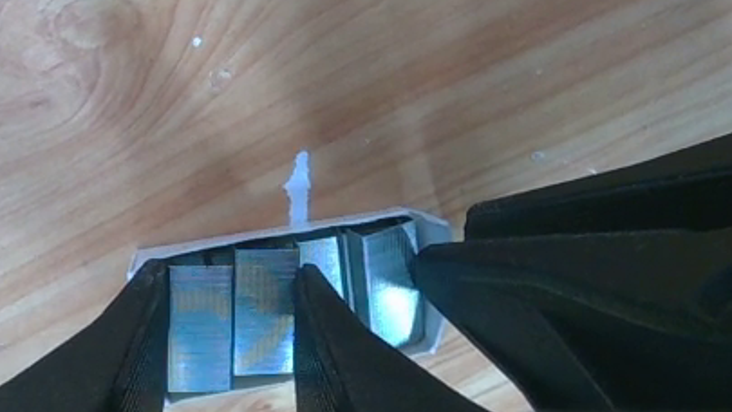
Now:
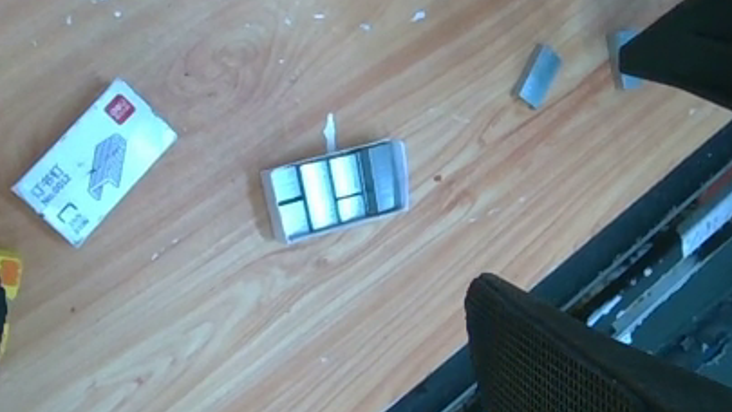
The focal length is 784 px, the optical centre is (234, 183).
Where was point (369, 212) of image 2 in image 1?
hidden
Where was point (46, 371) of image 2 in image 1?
out of view
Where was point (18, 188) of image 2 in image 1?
out of view
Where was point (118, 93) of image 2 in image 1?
out of view
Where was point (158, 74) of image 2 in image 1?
out of view
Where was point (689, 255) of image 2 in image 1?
out of view
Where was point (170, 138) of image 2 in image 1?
out of view
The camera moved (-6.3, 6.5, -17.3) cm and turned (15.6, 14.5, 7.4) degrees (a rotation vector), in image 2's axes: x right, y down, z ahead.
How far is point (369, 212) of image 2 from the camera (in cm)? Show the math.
In image 1: hidden, so can't triangulate
Depth ≈ 32.1 cm
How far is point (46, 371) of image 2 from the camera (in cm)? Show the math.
In image 1: out of view, so can't triangulate
Depth ≈ 29.0 cm
